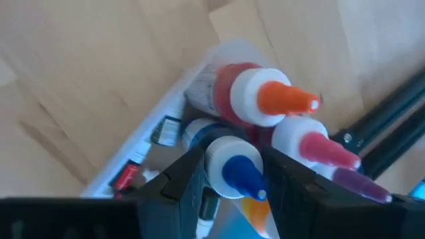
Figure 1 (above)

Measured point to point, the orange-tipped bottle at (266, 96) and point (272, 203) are 5 centimetres apart.
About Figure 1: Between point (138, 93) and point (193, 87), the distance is 5 centimetres.
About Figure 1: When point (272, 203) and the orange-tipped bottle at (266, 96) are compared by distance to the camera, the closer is point (272, 203).
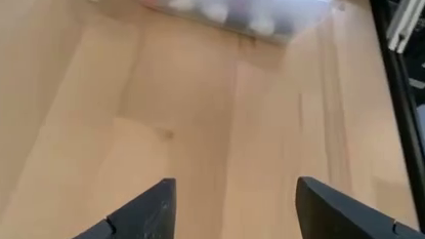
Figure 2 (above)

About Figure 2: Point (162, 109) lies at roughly 27 centimetres from the camera.
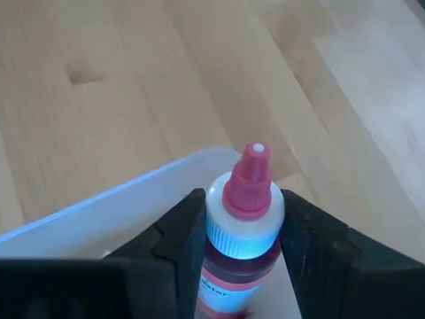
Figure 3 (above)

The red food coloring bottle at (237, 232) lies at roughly 9 centimetres from the camera.
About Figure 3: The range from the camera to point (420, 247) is 23 centimetres.
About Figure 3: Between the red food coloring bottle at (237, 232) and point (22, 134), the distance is 15 centimetres.
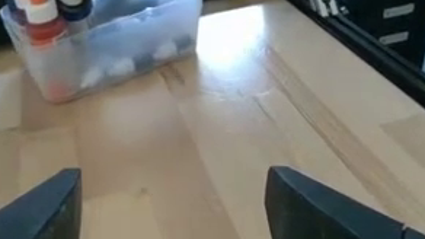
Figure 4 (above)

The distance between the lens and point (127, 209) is 33 centimetres.
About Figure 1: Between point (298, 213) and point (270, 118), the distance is 6 centimetres.
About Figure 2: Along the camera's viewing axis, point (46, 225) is 20 centimetres out.
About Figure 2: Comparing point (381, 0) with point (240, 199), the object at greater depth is point (381, 0).
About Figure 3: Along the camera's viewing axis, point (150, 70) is 22 centimetres out.
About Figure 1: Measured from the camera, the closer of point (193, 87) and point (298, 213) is point (298, 213).
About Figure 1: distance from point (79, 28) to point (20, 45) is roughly 4 centimetres
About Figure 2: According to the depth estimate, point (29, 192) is 21 centimetres from the camera.
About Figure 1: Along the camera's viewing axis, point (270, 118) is 12 centimetres out.
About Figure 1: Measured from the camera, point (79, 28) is 15 centimetres away.
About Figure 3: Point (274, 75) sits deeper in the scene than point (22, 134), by 8 centimetres.
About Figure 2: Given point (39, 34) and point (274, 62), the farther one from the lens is point (274, 62).
